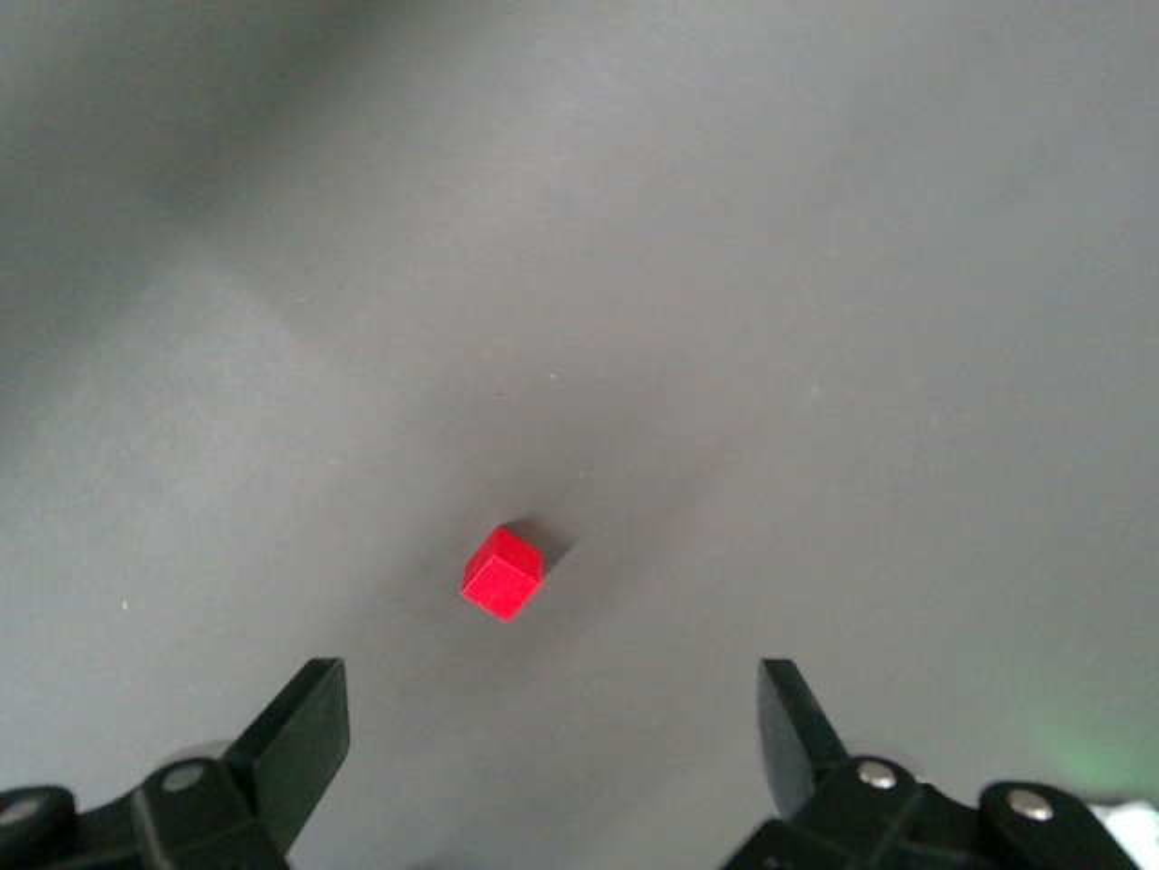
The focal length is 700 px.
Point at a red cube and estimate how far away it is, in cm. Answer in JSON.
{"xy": [504, 570], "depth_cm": 41.4}
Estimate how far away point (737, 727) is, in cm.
51.7
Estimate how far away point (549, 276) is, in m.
0.40
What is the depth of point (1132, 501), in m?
0.49
